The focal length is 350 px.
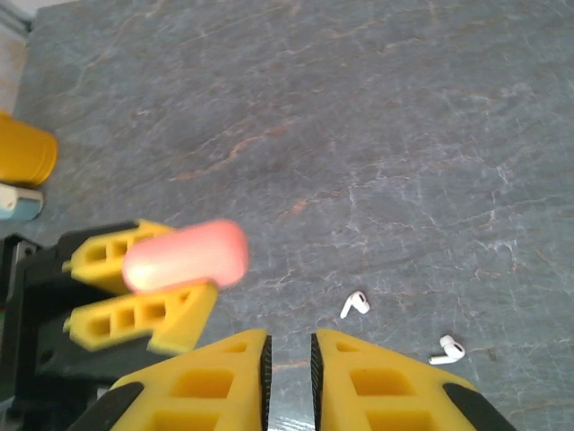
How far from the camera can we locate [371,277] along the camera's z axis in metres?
0.360

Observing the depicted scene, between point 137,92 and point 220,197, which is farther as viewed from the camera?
point 137,92

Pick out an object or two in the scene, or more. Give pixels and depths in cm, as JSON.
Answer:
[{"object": "coral-pink case", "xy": [184, 256], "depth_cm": 16.4}, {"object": "counter", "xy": [377, 108], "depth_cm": 39.0}]

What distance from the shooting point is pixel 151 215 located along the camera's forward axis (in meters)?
0.467

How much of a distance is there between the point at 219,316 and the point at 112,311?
0.261m

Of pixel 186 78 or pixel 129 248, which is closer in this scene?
pixel 129 248

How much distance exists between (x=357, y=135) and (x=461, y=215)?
13.8cm

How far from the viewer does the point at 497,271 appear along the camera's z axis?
32.4 centimetres

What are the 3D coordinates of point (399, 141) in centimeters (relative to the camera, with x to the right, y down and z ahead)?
(11.7, -7.6, 37.5)

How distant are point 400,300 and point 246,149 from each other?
25.0cm

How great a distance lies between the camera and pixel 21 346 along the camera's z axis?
0.496 feet

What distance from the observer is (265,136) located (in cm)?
43.1

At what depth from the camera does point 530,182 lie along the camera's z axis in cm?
32.7

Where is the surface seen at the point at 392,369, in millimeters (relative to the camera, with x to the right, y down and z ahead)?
(20, 31, 69)

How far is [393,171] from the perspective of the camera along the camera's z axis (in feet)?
1.219

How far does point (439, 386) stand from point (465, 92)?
0.372 m

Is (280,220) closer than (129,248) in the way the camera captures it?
No

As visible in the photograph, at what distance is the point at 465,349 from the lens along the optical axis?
0.321 metres
